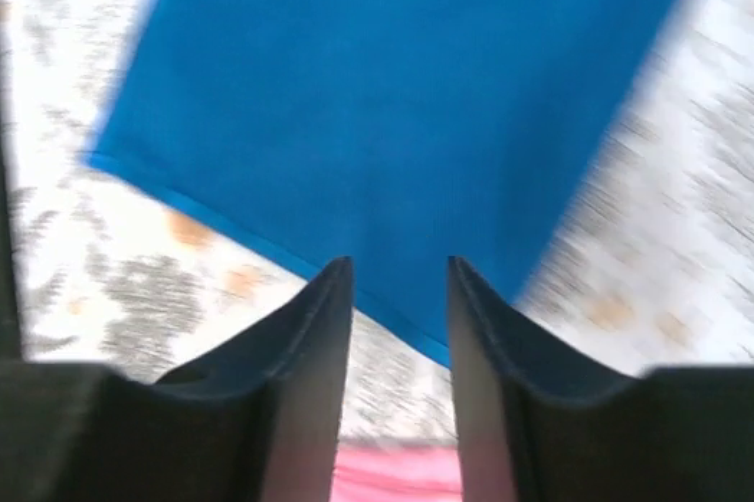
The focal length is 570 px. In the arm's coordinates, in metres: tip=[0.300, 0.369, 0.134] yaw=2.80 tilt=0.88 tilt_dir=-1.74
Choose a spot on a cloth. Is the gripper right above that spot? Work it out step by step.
Cloth: pixel (376, 76)
Going straight down, the gripper lands at: (455, 235)
Gap right in the picture ≈ -0.037 m
Gap up in the picture ≈ 0.074 m
Picture right, in the arm's axes = (cos(yaw), sin(yaw)) = (cos(2.80), sin(2.80)) = (-0.942, 0.335)
Picture up, in the arm's axes = (-sin(yaw), cos(yaw)) = (-0.335, -0.942)
Move = gap right × picture right + gap up × picture up = -0.037 × (-0.942, 0.335) + 0.074 × (-0.335, -0.942) = (0.010, -0.082) m
Goal = tip + move = (0.300, 0.369) + (0.010, -0.082) = (0.310, 0.287) m
Distance to move = √(0.010² + (-0.082)²) = 0.083 m
Lined up (within 0.02 m)? 0.083 ≥ 0.02, so no
